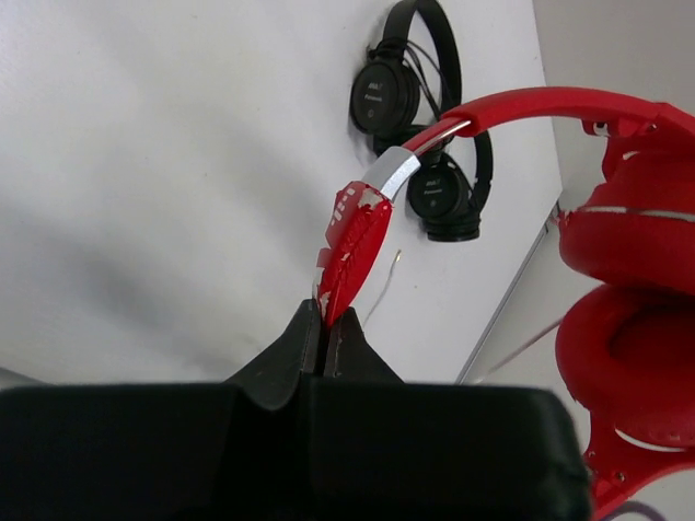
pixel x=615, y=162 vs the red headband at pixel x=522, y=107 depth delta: 3.4 cm
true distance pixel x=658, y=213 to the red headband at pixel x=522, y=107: 6.5 cm
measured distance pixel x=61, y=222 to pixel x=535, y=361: 80.1 cm
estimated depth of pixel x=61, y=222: 27.4 cm
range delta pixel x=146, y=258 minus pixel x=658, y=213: 17.2 cm
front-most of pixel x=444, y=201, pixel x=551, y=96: pixel x=551, y=96
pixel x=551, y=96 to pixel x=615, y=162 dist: 5.4 cm
